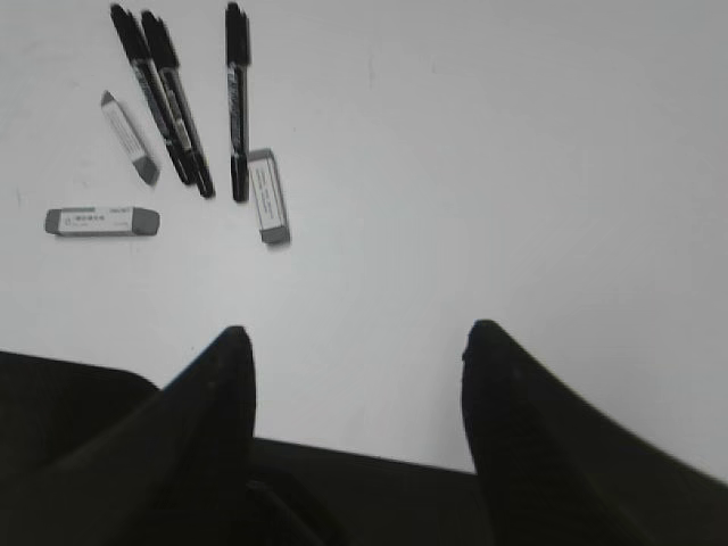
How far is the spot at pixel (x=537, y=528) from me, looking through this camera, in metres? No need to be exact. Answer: 0.08
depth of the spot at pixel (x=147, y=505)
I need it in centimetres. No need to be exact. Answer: 6
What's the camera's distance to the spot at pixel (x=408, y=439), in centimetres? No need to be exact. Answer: 30
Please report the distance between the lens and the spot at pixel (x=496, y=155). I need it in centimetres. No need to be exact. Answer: 35
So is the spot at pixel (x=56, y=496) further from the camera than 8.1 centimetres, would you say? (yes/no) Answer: No
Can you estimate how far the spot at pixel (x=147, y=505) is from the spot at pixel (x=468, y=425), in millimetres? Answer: 72
